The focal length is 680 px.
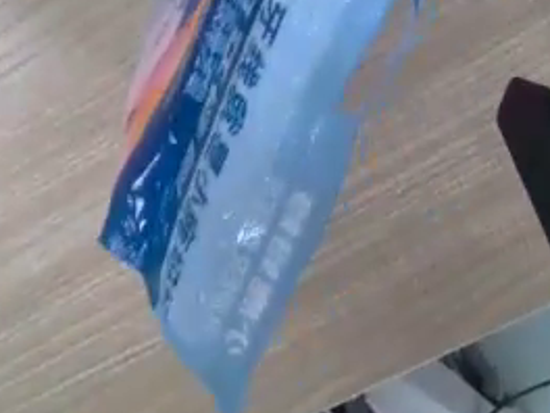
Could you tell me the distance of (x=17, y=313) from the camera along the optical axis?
314 millimetres

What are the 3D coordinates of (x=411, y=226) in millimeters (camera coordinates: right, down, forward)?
(55, 7, 294)

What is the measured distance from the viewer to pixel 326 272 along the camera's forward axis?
0.985 ft

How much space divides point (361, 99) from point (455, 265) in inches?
3.11

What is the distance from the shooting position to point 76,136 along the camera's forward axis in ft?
0.95

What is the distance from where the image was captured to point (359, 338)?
30.8 cm

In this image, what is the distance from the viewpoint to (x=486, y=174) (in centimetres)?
28.7

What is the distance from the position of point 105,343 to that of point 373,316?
12.1cm

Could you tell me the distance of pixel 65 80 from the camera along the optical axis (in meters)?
0.28

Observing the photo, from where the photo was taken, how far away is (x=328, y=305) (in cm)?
30.4

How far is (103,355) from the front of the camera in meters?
0.32

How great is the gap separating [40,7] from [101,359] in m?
0.16

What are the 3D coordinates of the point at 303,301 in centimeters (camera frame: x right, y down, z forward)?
(1.1, 4.0, 30.5)

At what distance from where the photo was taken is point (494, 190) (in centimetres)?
28.8

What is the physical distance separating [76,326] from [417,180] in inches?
6.50

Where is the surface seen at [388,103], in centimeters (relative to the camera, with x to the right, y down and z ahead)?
(4.5, -4.2, 28.1)

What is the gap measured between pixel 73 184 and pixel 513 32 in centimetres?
19.0

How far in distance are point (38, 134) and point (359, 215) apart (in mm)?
142
